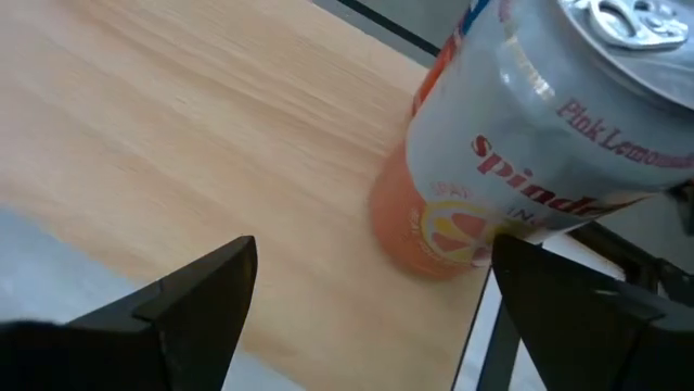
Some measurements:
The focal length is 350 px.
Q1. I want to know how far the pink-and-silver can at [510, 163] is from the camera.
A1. About 8.8 cm.

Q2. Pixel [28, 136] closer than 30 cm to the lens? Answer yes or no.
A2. Yes.

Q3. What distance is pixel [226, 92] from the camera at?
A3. About 18.8 cm.

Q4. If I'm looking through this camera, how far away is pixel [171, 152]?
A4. About 16.8 cm.

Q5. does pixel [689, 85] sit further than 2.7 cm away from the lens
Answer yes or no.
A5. Yes.

